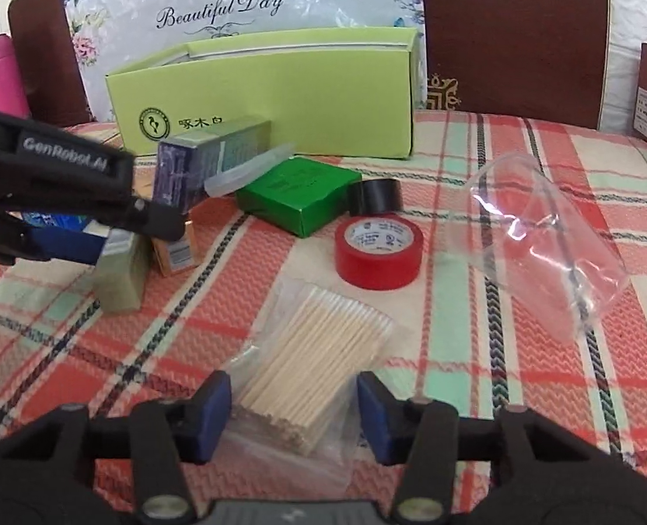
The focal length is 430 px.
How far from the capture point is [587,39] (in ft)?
1.195

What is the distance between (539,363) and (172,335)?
0.170 metres

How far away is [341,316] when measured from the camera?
5.85 inches

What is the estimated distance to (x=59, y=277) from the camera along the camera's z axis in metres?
0.242

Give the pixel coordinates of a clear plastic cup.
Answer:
(545,244)

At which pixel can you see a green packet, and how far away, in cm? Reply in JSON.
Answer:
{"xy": [297, 194], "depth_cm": 26.5}

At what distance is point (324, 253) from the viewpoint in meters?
0.247

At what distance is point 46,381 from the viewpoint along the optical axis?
17.1 centimetres

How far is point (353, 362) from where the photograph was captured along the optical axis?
5.34 inches

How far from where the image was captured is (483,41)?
405mm

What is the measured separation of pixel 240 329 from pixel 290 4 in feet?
1.308

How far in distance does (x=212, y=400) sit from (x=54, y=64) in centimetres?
68.8

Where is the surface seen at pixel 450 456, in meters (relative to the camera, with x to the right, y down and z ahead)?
(0.024, 0.035, 0.071)

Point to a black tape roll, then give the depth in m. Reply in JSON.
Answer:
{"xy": [379, 194], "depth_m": 0.243}

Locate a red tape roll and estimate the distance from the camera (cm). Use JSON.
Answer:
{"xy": [379, 253], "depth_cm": 21.5}

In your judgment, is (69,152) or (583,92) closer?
(69,152)

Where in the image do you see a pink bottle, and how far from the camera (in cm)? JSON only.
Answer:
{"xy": [3, 75], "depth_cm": 50.0}

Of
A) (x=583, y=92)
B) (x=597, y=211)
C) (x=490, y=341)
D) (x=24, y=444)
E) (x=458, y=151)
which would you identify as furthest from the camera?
(x=583, y=92)

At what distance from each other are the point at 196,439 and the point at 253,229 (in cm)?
19.5

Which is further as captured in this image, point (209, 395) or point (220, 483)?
point (220, 483)

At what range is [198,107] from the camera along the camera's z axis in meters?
0.350

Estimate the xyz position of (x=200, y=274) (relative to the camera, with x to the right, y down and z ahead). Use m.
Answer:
(-0.068, 0.007, 0.236)
